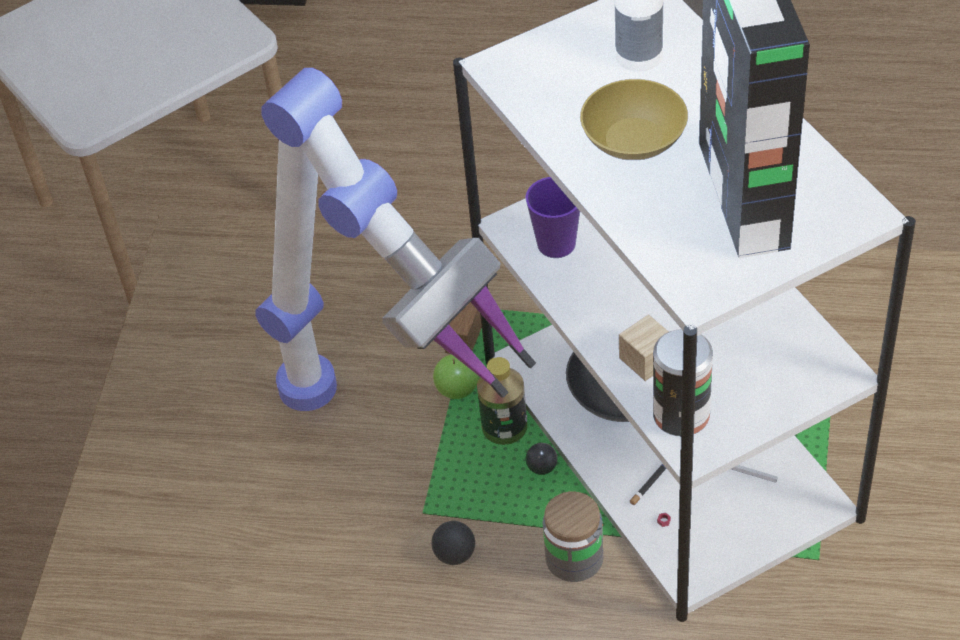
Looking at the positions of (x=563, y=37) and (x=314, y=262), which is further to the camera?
(x=314, y=262)

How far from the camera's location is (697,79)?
2.05 m

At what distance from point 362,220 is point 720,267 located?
419mm

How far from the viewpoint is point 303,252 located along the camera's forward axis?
2243 mm

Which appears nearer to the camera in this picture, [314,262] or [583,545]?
[583,545]

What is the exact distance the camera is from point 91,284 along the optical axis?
353.8cm

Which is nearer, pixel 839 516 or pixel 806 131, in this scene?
pixel 806 131

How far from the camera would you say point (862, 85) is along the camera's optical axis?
3.75 m

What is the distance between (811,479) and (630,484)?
0.772ft

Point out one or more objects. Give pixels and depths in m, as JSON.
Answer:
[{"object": "box", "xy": [753, 117], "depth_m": 1.722}, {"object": "bowl", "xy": [634, 118], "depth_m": 2.015}]

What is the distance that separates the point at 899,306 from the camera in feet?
6.53

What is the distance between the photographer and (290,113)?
1.99m

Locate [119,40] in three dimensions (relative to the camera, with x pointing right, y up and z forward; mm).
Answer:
(-659, 511, 3297)

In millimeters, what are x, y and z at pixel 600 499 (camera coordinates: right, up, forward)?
(157, -234, 2352)

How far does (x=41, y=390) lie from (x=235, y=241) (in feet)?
2.74

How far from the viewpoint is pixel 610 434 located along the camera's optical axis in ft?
7.93

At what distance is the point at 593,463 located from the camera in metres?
2.39

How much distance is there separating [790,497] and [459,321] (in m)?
0.52
